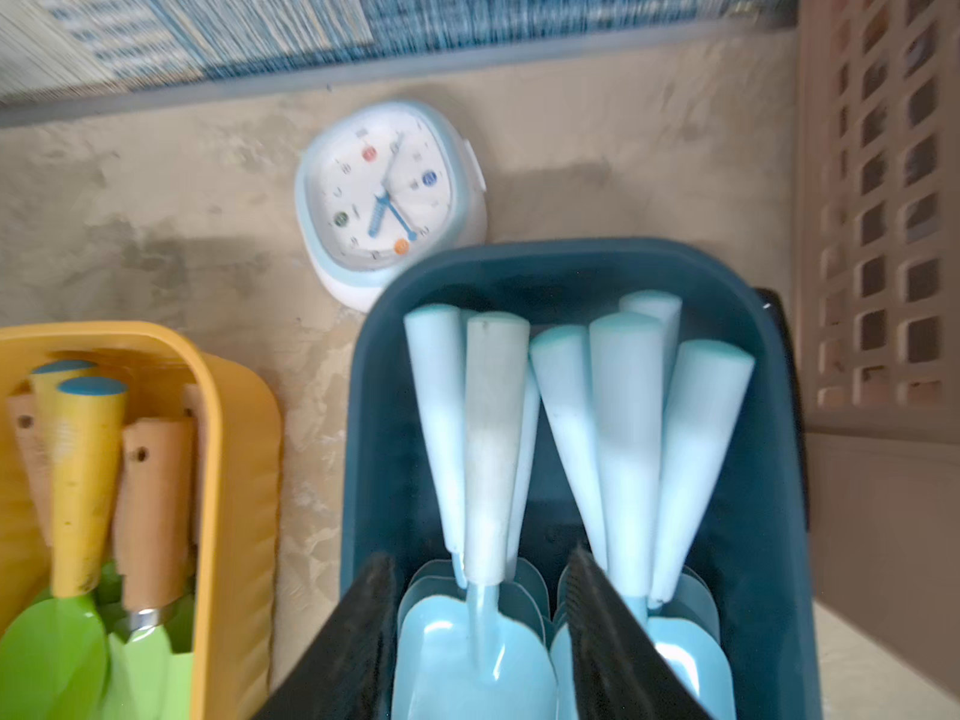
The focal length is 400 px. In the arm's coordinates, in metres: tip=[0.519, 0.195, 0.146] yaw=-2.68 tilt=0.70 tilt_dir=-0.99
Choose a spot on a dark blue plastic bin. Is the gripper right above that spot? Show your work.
Dark blue plastic bin: at (773, 498)
Where the gripper would land: (497, 533)
Offset right in the picture: about 0.100 m
Offset up in the picture: about 0.016 m
Picture right, in the arm's axes = (cos(yaw), sin(yaw)) = (cos(-2.68), sin(-2.68)) = (-0.895, -0.445)
Picture up, in the arm's axes = (-sin(yaw), cos(yaw)) = (0.445, -0.895)
Move = offset right * picture right + offset up * picture up = 0.100 * (-0.895, -0.445) + 0.016 * (0.445, -0.895) = (-0.082, -0.059) m
Target = tip + move = (0.519, 0.195) + (-0.082, -0.059) = (0.437, 0.136) m
Distance to move = sqrt((-0.082)^2 + (-0.059)^2) = 0.101 m
Lined up (within 0.02 m)? 0.101 >= 0.02, so no
